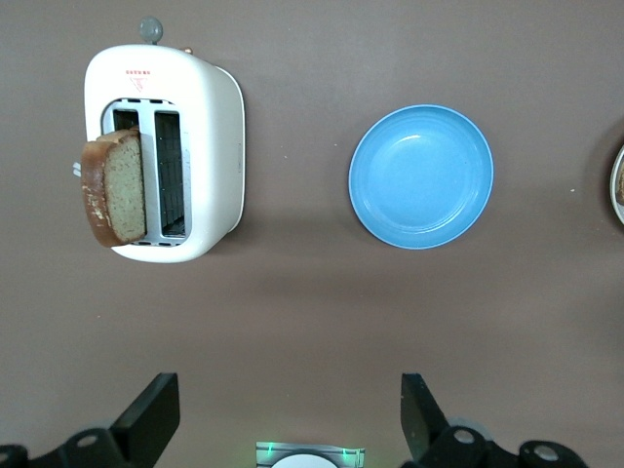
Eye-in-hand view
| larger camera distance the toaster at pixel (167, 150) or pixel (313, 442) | pixel (313, 442) |
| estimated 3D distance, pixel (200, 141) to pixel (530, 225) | 476 mm |
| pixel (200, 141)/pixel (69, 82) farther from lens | pixel (69, 82) |
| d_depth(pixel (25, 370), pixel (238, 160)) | 153 mm |
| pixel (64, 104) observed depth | 524 mm |
